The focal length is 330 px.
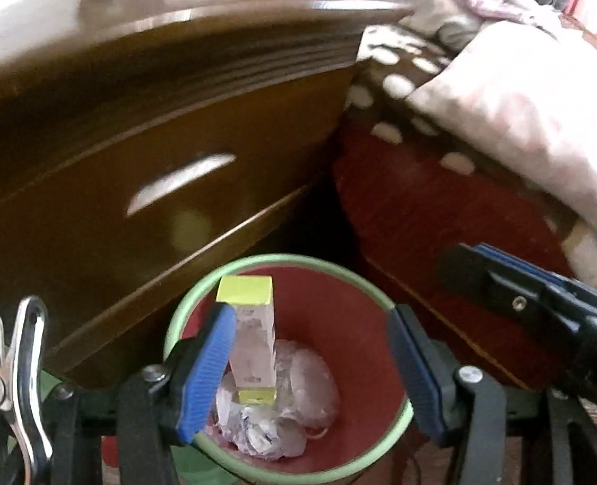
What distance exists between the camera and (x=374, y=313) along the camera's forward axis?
1.175 ft

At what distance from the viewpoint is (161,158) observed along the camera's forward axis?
7.67 inches

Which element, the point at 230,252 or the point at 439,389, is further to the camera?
the point at 230,252

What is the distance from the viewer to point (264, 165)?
11.47 inches

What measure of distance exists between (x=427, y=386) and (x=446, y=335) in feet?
1.274

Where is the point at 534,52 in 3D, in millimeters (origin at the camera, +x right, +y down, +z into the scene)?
(229, -182, 212)

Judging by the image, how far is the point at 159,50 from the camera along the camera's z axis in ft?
0.369

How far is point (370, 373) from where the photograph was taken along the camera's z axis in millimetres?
383

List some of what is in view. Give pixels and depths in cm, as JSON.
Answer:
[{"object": "pale pink blanket", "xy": [535, 128], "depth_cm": 19.4}, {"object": "red cover", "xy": [429, 202], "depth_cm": 32.8}]

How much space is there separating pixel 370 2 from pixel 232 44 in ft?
0.403

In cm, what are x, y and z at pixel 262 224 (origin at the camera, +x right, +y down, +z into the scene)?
(-4.0, -2.0, 36.1)

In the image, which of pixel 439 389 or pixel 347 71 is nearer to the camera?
pixel 439 389

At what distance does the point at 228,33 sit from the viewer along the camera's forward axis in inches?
5.10

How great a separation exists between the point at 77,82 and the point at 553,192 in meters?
0.326

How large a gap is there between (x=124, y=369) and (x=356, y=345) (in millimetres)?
291

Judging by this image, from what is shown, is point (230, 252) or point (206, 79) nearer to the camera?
point (206, 79)

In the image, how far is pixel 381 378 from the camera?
1.161 feet

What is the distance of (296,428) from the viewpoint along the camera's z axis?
421mm
